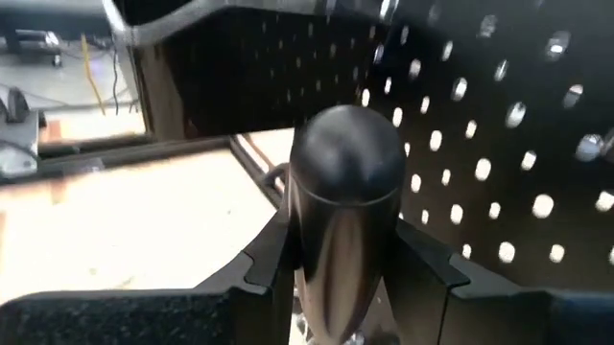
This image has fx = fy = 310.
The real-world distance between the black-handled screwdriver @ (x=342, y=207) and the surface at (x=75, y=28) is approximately 80.2 cm.
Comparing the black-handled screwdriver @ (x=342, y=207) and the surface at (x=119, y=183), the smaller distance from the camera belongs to the black-handled screwdriver @ (x=342, y=207).
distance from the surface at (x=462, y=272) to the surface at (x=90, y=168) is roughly 54.8 cm
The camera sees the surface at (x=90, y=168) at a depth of 47.0 cm.
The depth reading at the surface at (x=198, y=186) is 48.6 cm.
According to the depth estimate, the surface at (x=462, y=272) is 6.5 cm from the camera.
